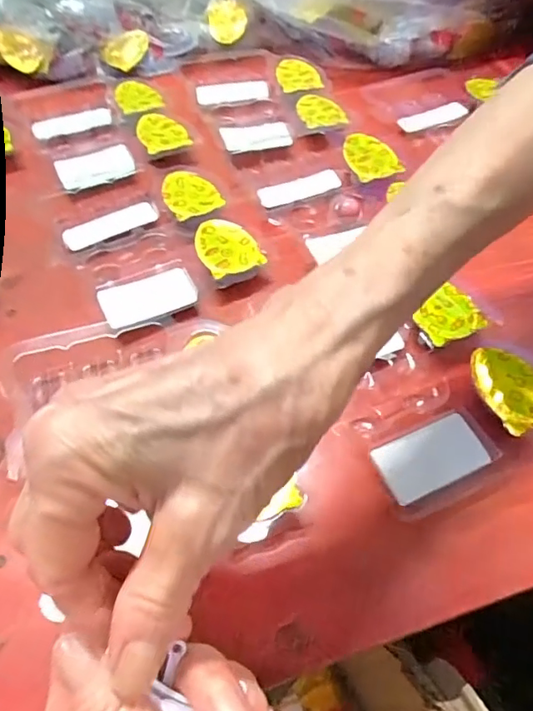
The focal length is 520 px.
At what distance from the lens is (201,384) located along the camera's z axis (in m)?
0.14

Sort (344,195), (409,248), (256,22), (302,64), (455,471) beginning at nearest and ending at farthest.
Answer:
(409,248)
(455,471)
(344,195)
(302,64)
(256,22)

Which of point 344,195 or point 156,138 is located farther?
point 156,138

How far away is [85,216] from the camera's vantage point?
0.40 metres

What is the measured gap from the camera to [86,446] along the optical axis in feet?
0.43

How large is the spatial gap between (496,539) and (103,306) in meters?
0.25

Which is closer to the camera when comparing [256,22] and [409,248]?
[409,248]

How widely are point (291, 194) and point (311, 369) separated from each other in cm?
28.2

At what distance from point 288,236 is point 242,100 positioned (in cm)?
17.9

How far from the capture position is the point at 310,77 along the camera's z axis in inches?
18.90

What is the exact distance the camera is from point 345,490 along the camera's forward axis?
260 mm

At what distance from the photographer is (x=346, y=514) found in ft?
0.84

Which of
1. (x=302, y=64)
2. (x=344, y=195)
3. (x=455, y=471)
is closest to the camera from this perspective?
(x=455, y=471)

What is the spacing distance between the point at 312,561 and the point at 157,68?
496 mm

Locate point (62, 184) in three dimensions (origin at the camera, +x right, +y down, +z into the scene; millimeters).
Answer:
(-156, -132, 397)

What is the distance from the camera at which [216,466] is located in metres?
0.14

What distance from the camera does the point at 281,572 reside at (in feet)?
0.79

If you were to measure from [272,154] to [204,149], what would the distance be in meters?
0.06

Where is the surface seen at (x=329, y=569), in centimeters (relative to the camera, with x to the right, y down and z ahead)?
(3.0, 10.1, 24.3)

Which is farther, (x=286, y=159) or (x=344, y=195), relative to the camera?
(x=286, y=159)

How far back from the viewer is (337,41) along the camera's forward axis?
1.711ft

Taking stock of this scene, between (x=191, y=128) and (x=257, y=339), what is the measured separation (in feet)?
1.15

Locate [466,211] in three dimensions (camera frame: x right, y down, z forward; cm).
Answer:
(6.5, -4.7, 16.9)
